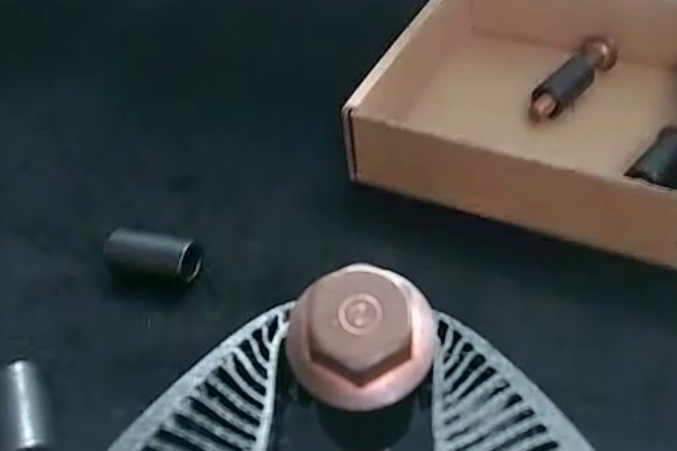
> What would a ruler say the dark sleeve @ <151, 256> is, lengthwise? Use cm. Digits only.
3.7
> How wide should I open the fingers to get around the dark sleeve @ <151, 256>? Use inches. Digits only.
0.7
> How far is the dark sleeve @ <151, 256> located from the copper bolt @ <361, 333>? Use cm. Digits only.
17.6
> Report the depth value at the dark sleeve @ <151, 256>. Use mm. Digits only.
263
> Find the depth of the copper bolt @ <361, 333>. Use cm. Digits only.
11.0
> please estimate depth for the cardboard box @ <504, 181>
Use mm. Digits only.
272
